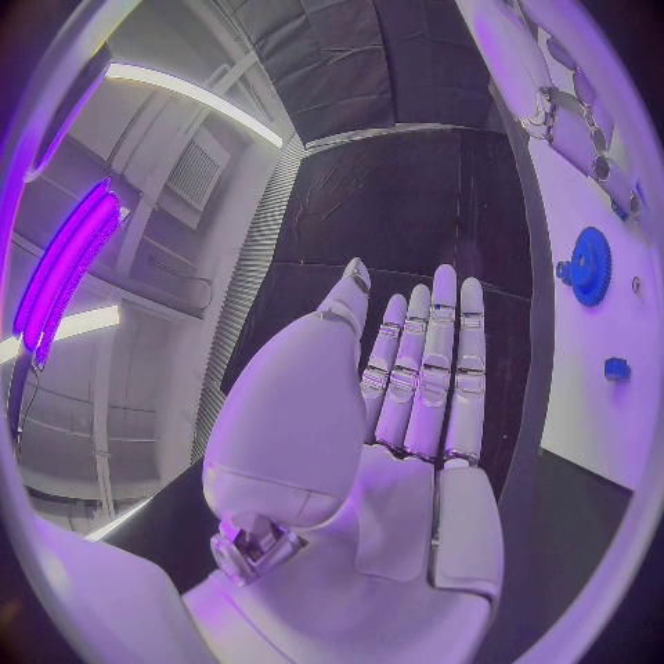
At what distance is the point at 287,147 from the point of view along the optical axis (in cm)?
140.9

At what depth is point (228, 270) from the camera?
1.378m

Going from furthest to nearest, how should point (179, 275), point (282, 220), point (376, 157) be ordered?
point (179, 275) > point (282, 220) > point (376, 157)

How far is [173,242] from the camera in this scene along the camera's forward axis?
4.313 ft

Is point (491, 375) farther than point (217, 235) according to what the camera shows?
No

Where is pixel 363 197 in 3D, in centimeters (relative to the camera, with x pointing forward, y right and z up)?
(86.8, 14.5, 57.0)

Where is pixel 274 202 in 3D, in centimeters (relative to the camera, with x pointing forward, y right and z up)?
(126.9, -46.6, 81.4)

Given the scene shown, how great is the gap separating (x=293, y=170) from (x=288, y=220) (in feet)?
1.482

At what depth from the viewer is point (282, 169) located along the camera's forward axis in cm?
133.3

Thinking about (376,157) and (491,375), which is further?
(376,157)

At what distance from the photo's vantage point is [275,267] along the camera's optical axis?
1092 mm

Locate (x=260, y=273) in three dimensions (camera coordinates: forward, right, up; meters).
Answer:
(1.168, -0.495, 0.327)

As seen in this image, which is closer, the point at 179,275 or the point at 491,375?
the point at 491,375

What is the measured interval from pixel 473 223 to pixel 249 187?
6.043 feet

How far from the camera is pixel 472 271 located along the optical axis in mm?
580

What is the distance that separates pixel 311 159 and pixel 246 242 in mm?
718

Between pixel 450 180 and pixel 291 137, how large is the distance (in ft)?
5.142

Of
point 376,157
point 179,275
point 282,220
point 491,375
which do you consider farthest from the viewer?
point 179,275

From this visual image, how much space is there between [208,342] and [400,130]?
6.090 feet

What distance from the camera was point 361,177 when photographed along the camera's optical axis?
89.6 centimetres

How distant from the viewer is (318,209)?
0.998 m

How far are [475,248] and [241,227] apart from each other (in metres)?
1.665

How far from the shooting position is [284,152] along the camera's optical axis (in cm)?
141.1
